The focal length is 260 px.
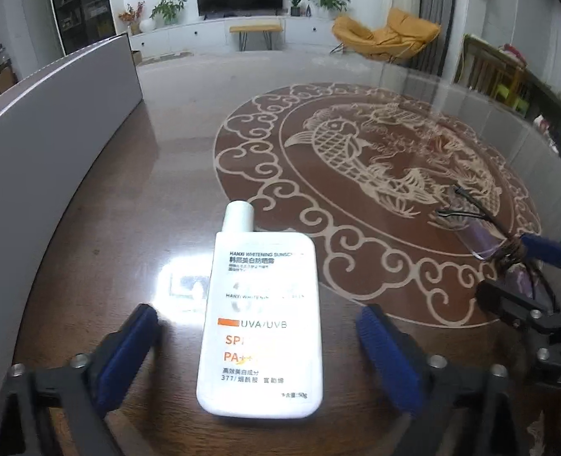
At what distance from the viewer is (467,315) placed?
0.382 feet

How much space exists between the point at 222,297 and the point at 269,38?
9.012 ft

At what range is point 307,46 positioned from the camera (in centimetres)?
217.5

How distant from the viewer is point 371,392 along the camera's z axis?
0.09m

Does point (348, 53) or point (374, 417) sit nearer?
point (374, 417)

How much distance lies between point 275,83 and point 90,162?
0.24 metres

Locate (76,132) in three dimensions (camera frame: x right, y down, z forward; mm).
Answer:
(-169, -84, 155)

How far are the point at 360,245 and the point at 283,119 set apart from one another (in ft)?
0.49

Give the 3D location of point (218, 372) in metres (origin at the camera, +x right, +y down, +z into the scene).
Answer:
(-0.022, 0.054, 0.083)

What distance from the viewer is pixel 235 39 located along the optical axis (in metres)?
2.08

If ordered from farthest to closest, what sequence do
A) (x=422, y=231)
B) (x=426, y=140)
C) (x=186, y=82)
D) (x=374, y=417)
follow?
1. (x=186, y=82)
2. (x=426, y=140)
3. (x=422, y=231)
4. (x=374, y=417)

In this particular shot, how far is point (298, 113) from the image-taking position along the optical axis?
0.24 metres

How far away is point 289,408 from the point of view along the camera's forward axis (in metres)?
0.07

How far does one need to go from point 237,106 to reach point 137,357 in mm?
247

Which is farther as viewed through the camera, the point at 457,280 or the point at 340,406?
the point at 457,280

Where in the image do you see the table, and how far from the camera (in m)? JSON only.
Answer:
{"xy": [129, 205], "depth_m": 0.157}

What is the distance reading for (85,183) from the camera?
0.17 metres

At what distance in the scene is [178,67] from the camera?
0.36 m
